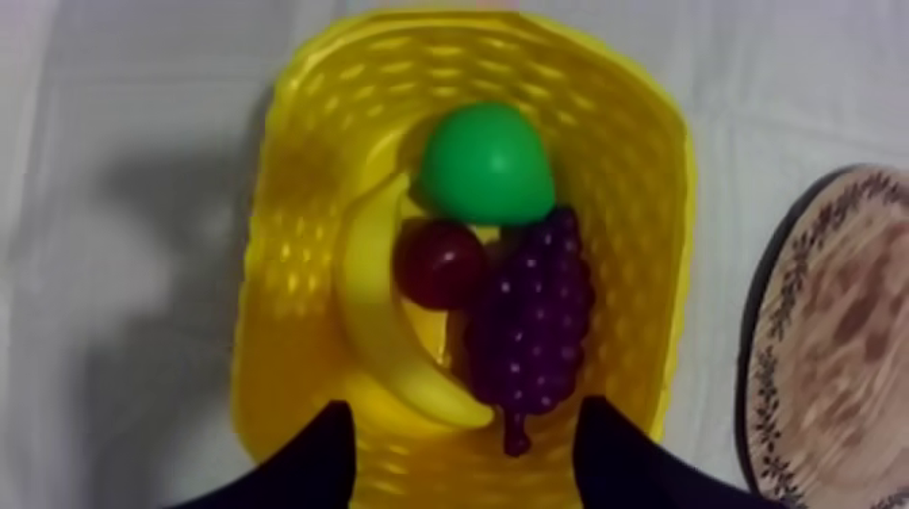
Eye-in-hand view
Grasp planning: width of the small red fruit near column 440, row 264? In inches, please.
2.0
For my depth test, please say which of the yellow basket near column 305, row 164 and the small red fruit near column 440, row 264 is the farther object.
small red fruit
